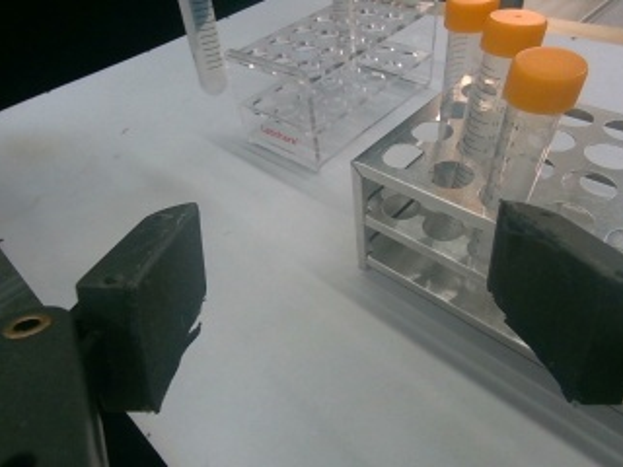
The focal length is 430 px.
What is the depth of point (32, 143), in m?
0.383
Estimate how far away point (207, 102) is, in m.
0.403
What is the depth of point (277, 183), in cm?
30.4
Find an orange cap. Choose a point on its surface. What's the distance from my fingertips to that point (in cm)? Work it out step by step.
Where the fingertips would meet: at (350, 258), depth ≈ 11.2 cm
Orange cap: at (548, 71), depth ≈ 11.8 cm
Forward = object depth − fingertip depth = 11.8 − 11.2 = 0.6 cm
Right of the fingertips ≈ 5.6 cm
Down from the fingertips ≈ -5.2 cm
Total distance = √(forward² + right² + down²) = √(0.6² + 5.6² + (-5.2)²) = 7.7 cm
